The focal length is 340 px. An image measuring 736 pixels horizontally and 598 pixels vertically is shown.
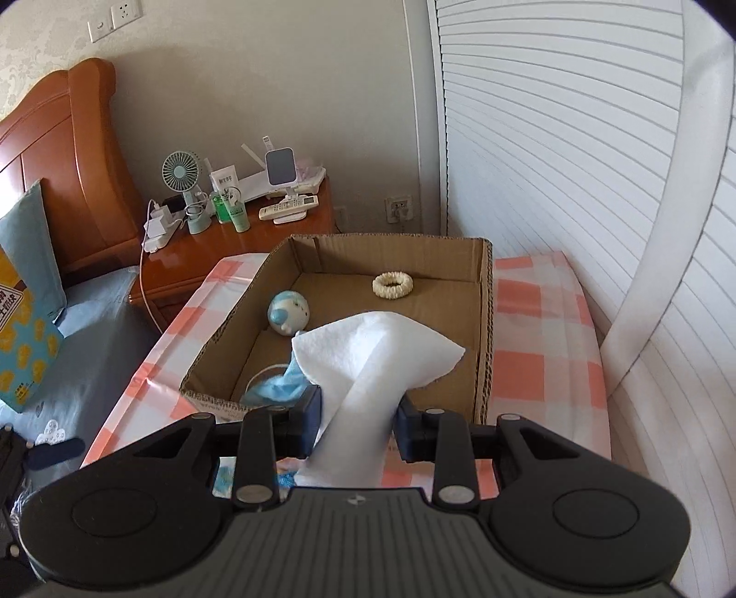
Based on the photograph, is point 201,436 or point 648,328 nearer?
point 201,436

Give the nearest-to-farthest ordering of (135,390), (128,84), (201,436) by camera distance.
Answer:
1. (201,436)
2. (135,390)
3. (128,84)

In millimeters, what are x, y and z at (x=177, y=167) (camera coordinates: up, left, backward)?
(358, 429, -688)

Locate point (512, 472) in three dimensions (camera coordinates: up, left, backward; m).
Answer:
(-0.036, -0.036, -0.067)

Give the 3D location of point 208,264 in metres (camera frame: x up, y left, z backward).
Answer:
(0.110, 0.310, -0.669)

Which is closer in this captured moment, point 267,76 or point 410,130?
point 267,76

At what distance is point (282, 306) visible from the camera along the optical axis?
0.356 metres

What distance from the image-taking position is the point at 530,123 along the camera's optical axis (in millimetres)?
424

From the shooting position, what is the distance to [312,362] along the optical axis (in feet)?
0.504

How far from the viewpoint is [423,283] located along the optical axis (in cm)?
42.2

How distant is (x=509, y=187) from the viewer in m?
0.565

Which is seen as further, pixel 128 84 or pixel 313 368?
pixel 128 84

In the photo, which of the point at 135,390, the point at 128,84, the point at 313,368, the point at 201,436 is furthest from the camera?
the point at 128,84

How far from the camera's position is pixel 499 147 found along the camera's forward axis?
1.822 feet

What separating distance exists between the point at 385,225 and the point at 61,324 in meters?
1.029

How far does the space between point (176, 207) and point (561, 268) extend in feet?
3.028

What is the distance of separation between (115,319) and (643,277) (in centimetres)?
91.4

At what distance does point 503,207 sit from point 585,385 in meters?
0.438

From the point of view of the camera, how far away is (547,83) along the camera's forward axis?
0.340 m

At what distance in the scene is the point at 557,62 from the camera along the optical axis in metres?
0.297

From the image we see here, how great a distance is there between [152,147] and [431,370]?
1.031 meters

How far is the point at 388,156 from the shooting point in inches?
36.53

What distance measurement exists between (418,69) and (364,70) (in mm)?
146
